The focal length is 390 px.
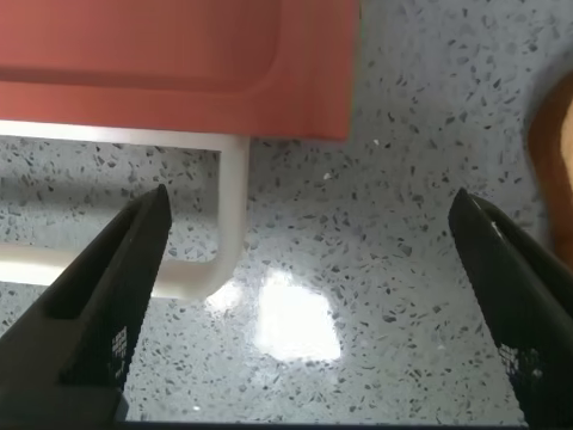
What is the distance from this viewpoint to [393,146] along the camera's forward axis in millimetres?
155

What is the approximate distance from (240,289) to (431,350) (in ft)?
0.289

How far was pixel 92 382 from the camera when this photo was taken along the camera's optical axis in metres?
0.072

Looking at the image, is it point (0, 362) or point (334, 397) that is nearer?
point (0, 362)

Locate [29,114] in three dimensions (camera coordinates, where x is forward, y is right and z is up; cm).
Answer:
(8.0, -5.4, 2.1)

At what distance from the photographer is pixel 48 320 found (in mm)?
72

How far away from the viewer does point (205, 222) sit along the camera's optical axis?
164 mm

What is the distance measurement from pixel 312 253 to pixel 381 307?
0.038 metres

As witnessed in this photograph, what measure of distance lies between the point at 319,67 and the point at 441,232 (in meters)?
0.109

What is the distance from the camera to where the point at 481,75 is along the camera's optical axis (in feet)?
0.487

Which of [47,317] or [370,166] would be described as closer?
[47,317]

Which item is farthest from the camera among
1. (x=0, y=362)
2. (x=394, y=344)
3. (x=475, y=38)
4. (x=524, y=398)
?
(x=394, y=344)

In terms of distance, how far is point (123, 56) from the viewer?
0.079 metres

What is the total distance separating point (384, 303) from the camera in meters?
0.167

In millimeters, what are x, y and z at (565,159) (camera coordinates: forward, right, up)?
(133, 95, 19)

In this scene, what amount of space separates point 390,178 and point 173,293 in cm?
9.4

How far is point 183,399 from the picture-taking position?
181 millimetres

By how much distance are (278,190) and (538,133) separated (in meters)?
0.099

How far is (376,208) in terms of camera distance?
0.160 m

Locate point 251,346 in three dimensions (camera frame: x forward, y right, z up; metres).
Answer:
(0.174, -0.016, -0.060)

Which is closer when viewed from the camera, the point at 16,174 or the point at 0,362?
the point at 0,362

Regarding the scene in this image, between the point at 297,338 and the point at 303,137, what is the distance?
0.118 m

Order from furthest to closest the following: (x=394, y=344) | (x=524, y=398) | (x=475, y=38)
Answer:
(x=394, y=344) → (x=475, y=38) → (x=524, y=398)
